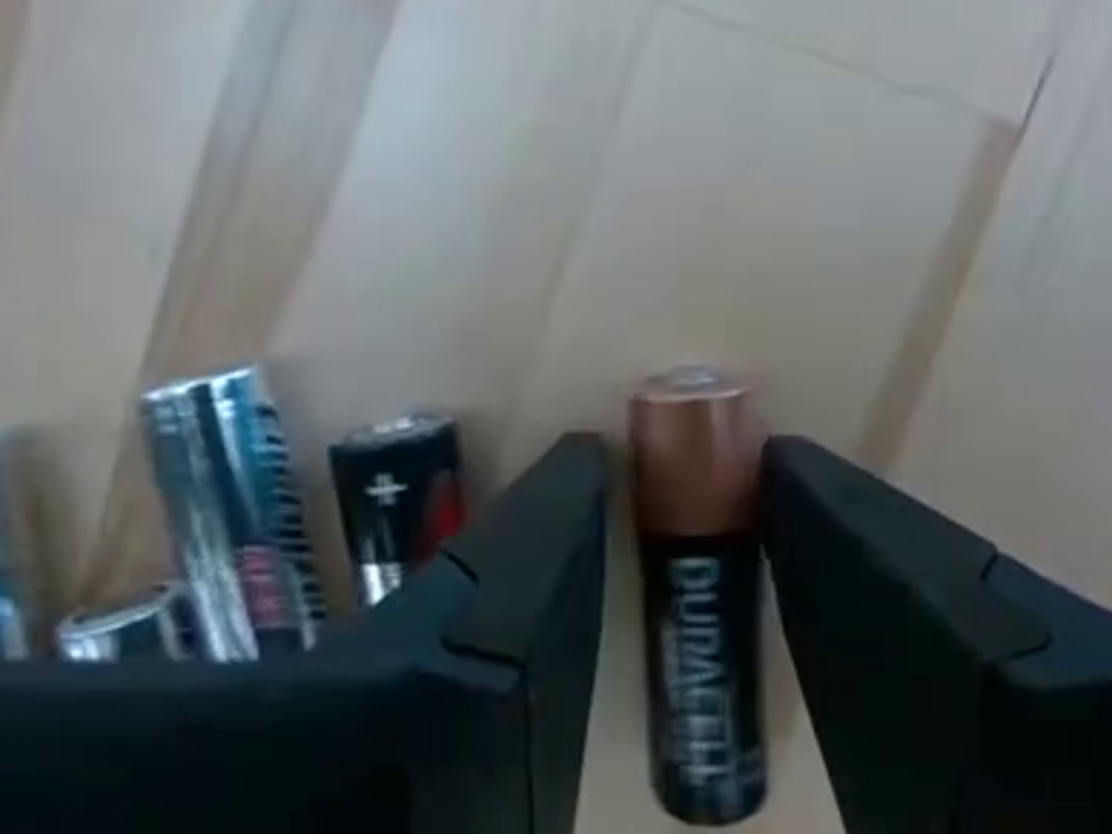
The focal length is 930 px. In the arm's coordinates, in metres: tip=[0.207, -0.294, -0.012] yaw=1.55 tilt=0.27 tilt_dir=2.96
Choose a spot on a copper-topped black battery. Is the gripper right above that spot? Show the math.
Copper-topped black battery: pixel (695, 577)
Where the gripper would land: (681, 489)
Error right in the image ~ -0.001 m
Error up in the image ~ -0.004 m
Image right, in the arm's axes = (cos(yaw), sin(yaw)) = (cos(1.55), sin(1.55)) = (0.021, 1.000)
Image up, in the arm's axes = (-sin(yaw), cos(yaw)) = (-1.000, 0.021)
Move = error right * image right + error up * image up = -0.001 * (0.021, 1.000) + (-0.004) * (-1.000, 0.021) = (0.004, -0.001) m
Goal = tip + move = (0.207, -0.294) + (0.004, -0.001) = (0.211, -0.295) m
Distance to move = sqrt(0.004**2 + (-0.001)**2) = 0.004 m
Lined up (within 0.02 m)? 0.004 < 0.02, so yes
